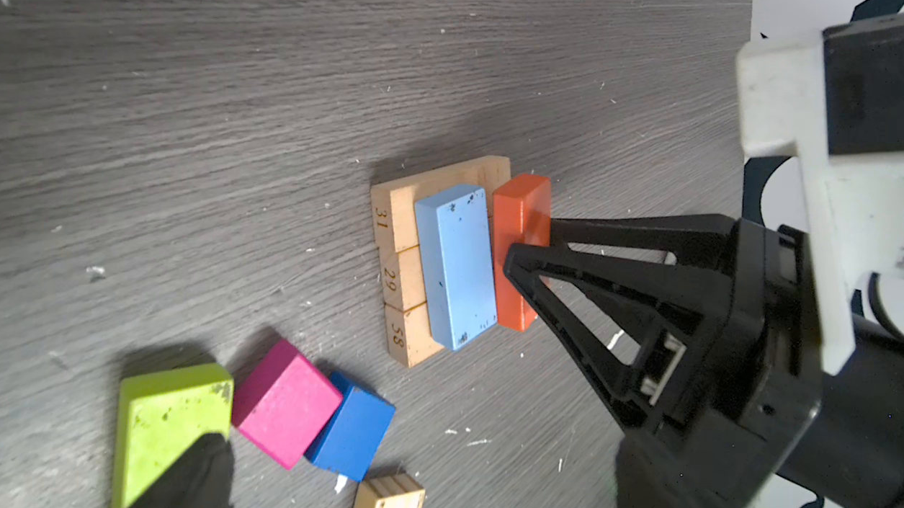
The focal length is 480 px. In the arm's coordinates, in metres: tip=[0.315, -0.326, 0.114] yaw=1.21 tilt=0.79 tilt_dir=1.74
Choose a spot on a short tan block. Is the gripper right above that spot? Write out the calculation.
Short tan block: pixel (389, 501)
Going straight down, the gripper lands at: (225, 323)
Offset right in the image ≈ 0.062 m
Offset up in the image ≈ -0.086 m
Image right, in the arm's axes = (cos(yaw), sin(yaw)) = (cos(1.21), sin(1.21)) = (0.353, 0.936)
Image up, in the arm's axes = (-sin(yaw), cos(yaw)) = (-0.936, 0.353)
Move = offset right × image right + offset up × image up = 0.062 × (0.353, 0.936) + (-0.086) × (-0.936, 0.353) = (0.102, 0.028) m
Target = tip + move = (0.315, -0.326) + (0.102, 0.028) = (0.417, -0.298) m
Distance to move = √(0.102² + 0.028²) = 0.106 m
Lined up (within 0.02 m)? 0.106 ≥ 0.02, so no
